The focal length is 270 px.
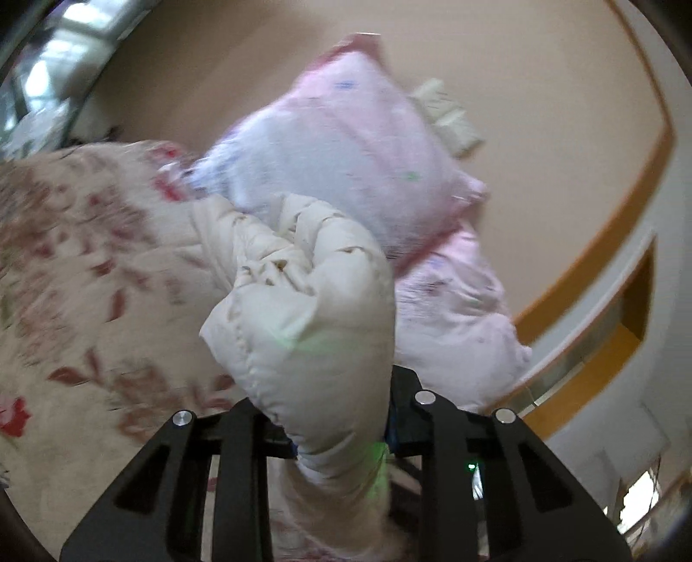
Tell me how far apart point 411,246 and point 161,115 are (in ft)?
2.124

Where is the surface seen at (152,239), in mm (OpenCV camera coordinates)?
(-211, -45, 232)

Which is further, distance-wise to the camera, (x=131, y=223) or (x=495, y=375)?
(x=495, y=375)

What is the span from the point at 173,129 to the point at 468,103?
67.7 cm

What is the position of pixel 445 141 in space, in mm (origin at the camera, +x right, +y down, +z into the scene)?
(218, -306, 497)

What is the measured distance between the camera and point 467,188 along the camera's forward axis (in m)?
0.493

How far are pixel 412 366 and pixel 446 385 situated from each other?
0.106 meters

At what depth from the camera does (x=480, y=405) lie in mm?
575

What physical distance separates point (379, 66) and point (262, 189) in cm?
33.5

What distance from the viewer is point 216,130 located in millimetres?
460

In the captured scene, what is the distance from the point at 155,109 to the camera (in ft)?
1.342

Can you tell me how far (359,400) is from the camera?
0.066m

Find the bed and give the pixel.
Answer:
(87, 281)

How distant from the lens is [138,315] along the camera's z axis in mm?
160

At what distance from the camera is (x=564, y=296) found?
66.4cm

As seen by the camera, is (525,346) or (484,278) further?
(525,346)

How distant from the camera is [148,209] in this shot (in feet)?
0.823

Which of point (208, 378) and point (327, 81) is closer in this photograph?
point (208, 378)
